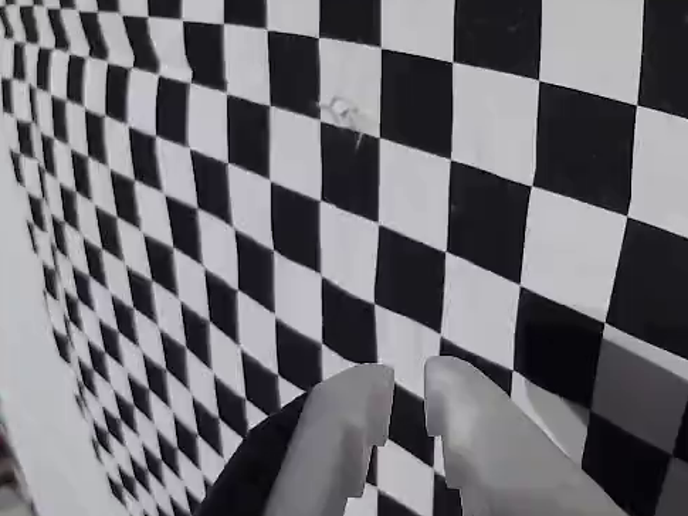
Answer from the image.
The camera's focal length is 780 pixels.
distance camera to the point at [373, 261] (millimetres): 179
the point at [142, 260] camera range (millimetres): 281
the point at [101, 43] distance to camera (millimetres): 263
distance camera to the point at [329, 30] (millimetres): 168
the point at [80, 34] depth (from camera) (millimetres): 276
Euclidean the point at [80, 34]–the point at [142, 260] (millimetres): 92
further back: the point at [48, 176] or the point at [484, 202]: point at [48, 176]
